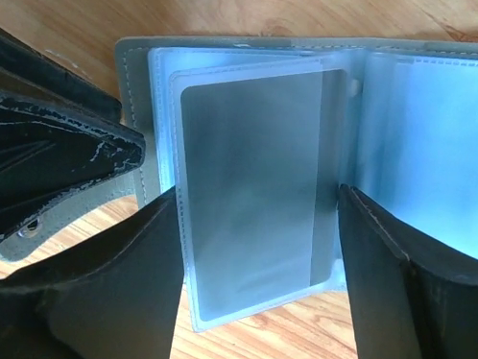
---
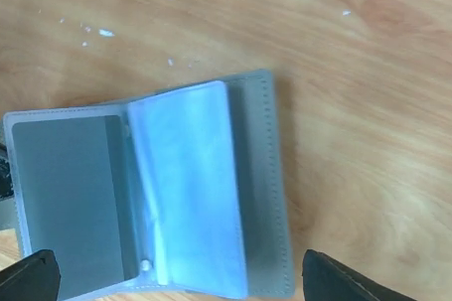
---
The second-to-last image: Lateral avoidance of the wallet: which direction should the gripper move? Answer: left
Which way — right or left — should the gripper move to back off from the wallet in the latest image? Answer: right
